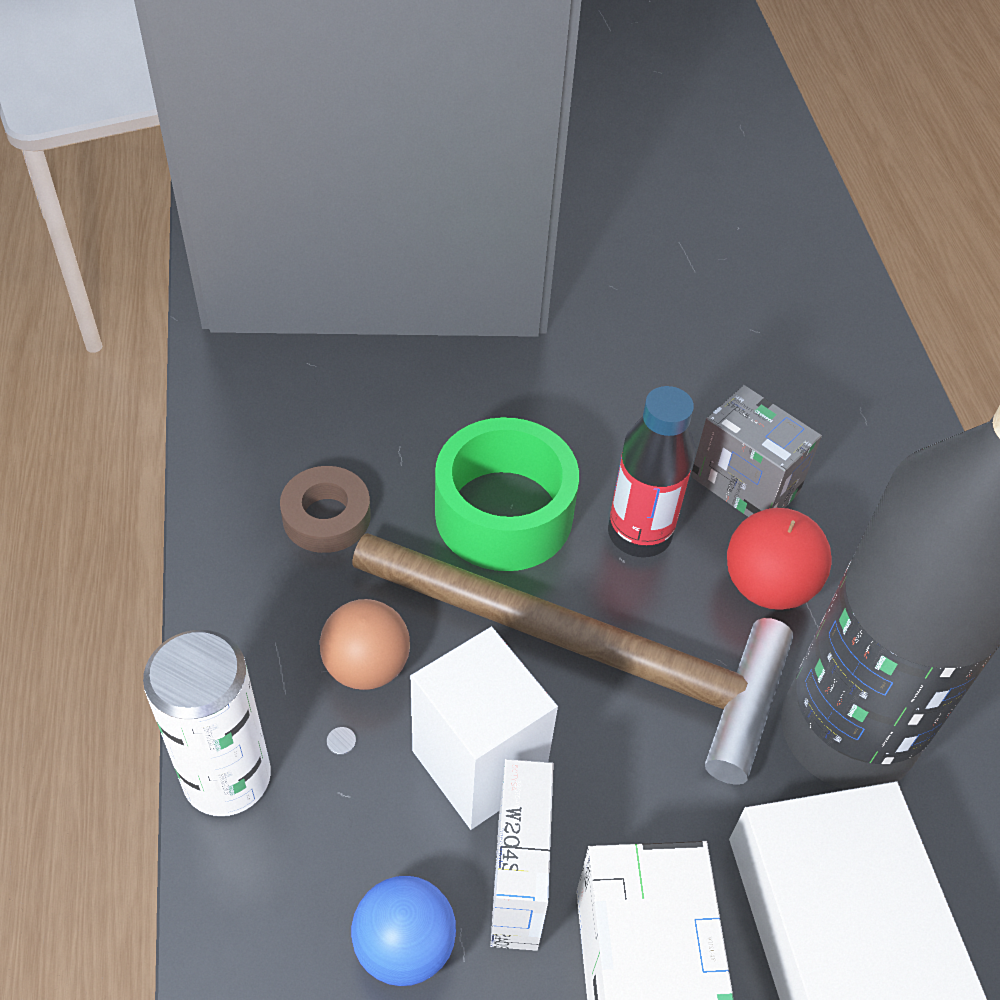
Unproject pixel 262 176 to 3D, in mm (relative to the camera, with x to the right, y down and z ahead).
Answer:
(-165, -225, 858)

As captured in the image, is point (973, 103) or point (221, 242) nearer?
point (221, 242)

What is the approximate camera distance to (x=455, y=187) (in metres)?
0.87

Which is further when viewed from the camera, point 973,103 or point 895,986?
point 973,103

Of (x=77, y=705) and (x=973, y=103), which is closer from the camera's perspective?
(x=77, y=705)

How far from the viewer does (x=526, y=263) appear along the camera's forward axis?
0.93m

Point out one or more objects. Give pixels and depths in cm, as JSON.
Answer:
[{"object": "hammer", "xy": [611, 647], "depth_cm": 79.3}]

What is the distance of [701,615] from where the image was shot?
2.750ft

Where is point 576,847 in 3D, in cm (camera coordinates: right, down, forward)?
(4.6, 20.7, 73.6)

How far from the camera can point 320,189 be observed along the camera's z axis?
86.8cm

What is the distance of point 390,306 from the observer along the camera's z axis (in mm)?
960

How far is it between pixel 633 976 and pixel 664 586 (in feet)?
0.97

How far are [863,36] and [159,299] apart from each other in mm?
1769

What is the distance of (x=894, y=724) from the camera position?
2.276ft

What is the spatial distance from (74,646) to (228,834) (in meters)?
1.20

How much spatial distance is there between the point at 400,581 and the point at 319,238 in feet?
0.87

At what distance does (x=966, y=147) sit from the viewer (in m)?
2.67

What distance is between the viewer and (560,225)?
107.3 centimetres
